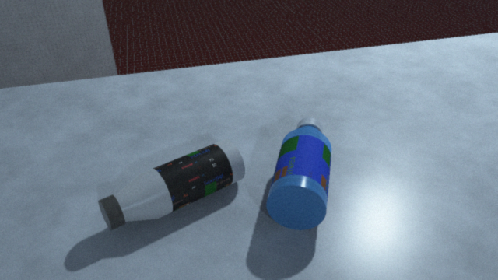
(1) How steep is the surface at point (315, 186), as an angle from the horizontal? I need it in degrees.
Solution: About 35°
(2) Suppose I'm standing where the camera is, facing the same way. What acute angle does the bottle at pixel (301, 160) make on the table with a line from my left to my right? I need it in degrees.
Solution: About 78°
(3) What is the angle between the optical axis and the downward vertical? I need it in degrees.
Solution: About 55°
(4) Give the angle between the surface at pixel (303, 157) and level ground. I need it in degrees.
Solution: About 1°
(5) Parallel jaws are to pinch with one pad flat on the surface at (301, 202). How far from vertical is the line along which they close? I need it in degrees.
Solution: About 90°
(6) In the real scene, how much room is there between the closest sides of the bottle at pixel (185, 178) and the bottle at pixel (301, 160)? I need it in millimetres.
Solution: About 31 millimetres
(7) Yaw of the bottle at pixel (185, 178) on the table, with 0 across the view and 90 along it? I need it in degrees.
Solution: About 36°
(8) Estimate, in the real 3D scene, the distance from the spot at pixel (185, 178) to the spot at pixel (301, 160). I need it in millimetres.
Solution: About 110 millimetres
